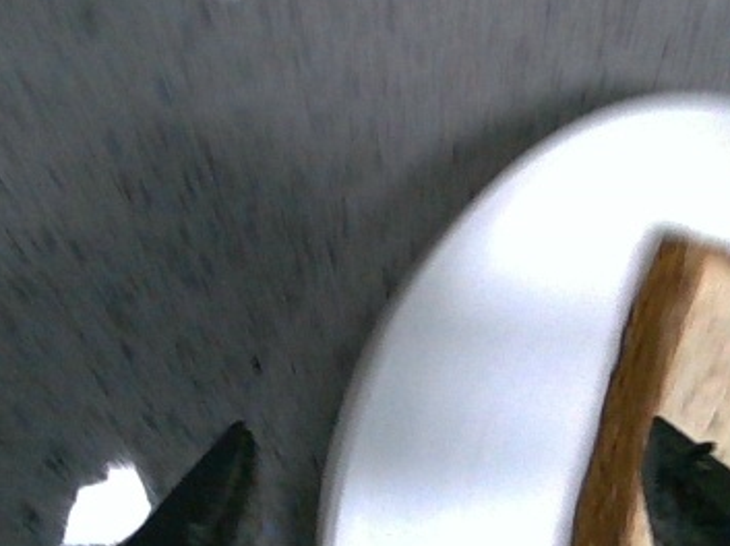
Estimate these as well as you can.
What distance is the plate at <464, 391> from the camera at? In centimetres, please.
16.5 cm.
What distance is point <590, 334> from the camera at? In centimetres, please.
18.1 cm.
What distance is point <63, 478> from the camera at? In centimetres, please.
13.6 cm.
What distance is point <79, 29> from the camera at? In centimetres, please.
13.9 cm.
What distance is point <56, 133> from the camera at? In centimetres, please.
13.7 cm.
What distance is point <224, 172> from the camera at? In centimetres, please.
15.0 cm.
